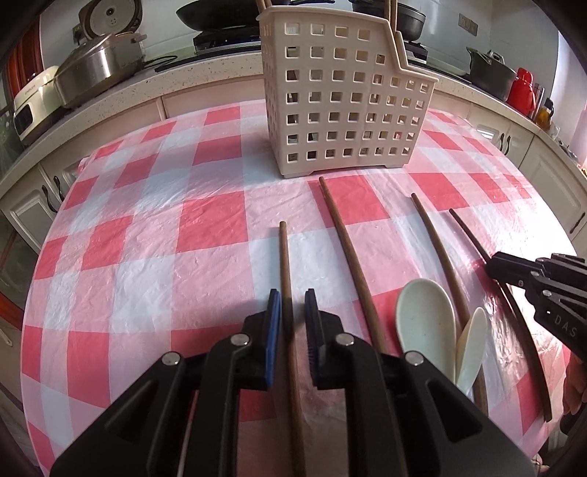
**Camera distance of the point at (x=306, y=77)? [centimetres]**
~12.8 centimetres

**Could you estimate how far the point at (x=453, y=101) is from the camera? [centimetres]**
~37.4 centimetres

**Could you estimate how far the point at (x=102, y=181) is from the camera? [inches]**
~8.8 inches

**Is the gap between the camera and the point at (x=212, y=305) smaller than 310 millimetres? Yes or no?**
yes

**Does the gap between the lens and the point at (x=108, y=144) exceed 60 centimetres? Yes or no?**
no

